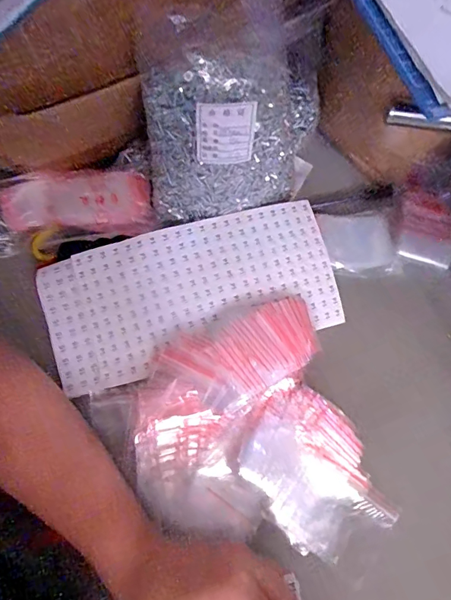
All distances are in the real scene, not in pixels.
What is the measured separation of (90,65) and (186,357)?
234 millimetres

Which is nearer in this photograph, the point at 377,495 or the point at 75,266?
the point at 377,495

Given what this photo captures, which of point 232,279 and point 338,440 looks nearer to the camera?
point 338,440

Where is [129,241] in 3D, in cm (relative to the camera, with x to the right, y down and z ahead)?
(-8.7, -5.1, 38.6)

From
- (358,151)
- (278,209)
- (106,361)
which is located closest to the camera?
(106,361)

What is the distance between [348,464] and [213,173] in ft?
0.883

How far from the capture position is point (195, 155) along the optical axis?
35.3cm

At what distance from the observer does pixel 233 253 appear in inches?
15.50

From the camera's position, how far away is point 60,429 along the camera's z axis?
33.7 cm

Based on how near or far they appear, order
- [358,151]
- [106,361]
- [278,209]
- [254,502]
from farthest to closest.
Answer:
[358,151] > [278,209] > [106,361] > [254,502]

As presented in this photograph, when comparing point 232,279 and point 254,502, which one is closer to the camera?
point 254,502

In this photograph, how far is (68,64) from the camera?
32.1cm

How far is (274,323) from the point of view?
1.212 feet

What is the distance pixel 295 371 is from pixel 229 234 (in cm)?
13.8

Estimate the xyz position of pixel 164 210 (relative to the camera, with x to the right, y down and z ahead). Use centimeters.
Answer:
(-5.7, -8.2, 40.5)

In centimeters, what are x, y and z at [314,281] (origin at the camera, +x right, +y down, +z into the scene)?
(8.3, -1.6, 40.4)

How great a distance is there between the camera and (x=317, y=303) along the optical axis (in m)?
0.401

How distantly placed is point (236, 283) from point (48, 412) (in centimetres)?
19.3

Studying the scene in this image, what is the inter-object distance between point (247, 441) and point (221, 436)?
0.072 ft

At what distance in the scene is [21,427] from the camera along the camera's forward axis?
1.073 ft

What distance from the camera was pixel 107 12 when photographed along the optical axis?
31.2cm

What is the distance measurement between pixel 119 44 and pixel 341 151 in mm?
241

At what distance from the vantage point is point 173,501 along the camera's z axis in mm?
334
